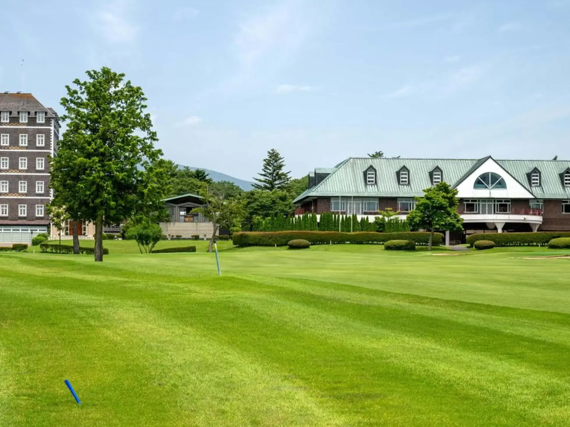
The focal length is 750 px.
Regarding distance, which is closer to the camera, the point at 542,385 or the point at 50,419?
the point at 50,419

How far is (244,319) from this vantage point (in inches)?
639

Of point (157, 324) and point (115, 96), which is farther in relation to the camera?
point (115, 96)

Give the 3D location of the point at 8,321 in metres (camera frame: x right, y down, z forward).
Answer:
(-5.85, 2.29, 15.52)

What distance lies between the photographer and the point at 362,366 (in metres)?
12.0

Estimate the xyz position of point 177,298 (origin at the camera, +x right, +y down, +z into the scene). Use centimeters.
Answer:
(-274, 217, 1897)

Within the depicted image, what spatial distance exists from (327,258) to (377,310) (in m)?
36.3

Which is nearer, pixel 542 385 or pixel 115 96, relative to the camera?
pixel 542 385

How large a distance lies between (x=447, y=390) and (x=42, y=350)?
6920 mm

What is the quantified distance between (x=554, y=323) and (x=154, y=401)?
34.1 feet

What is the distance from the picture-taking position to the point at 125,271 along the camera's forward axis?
91.6ft

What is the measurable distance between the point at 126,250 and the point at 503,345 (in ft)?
215

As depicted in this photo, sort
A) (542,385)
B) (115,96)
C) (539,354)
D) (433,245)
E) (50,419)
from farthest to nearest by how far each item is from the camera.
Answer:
(433,245), (115,96), (539,354), (542,385), (50,419)

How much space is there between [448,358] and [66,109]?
41.8m

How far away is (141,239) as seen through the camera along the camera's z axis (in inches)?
2862

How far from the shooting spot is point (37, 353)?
12.7 m

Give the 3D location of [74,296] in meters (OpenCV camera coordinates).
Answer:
(-5.47, 2.17, 19.19)

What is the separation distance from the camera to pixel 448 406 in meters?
9.76

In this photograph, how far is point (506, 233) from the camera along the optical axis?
80819 mm

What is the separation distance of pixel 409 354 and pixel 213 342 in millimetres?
3525

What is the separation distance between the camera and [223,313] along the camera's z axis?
16787 mm

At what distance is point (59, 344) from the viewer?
44.2 ft

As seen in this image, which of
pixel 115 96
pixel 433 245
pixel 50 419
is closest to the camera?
pixel 50 419
